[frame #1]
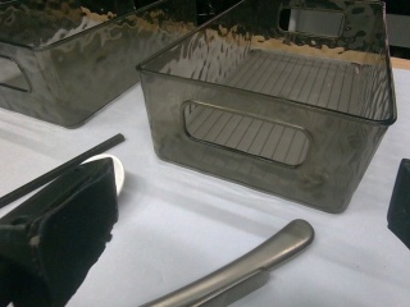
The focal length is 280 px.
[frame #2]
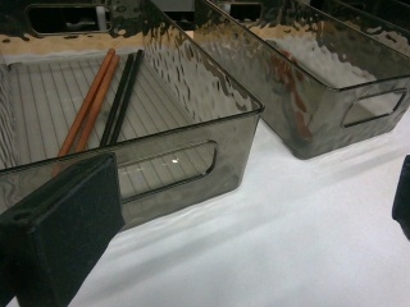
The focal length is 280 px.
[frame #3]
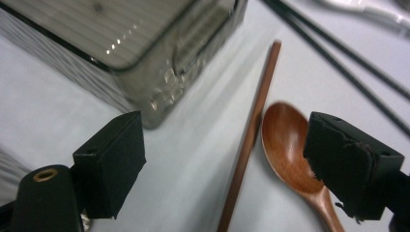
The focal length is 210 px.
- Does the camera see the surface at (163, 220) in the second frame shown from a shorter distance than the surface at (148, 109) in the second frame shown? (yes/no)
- yes
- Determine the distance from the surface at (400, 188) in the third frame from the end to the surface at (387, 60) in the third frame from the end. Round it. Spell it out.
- fifteen centimetres
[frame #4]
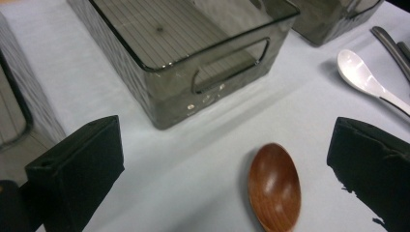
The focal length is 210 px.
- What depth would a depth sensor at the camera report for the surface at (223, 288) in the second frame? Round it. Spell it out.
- seventeen centimetres
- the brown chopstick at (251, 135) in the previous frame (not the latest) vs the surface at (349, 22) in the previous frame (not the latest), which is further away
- the surface at (349, 22) in the previous frame (not the latest)
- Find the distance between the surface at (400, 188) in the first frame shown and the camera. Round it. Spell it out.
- seven centimetres
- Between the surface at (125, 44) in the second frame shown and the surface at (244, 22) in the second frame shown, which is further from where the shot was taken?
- the surface at (244, 22) in the second frame shown
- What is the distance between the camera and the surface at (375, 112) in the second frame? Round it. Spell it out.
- thirty-two centimetres
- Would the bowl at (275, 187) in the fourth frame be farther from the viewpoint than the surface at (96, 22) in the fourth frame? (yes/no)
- no
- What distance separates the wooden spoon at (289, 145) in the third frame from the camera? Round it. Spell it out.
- fifteen centimetres
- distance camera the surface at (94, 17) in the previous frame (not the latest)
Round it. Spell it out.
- twenty-one centimetres
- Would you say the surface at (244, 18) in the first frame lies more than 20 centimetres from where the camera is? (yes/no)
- yes
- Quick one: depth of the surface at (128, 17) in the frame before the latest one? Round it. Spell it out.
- twenty-one centimetres
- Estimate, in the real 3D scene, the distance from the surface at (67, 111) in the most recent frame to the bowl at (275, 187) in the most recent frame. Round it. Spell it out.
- nineteen centimetres
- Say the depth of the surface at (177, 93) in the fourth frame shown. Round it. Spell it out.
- sixteen centimetres
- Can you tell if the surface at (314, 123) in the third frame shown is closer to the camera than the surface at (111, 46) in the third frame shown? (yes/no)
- yes
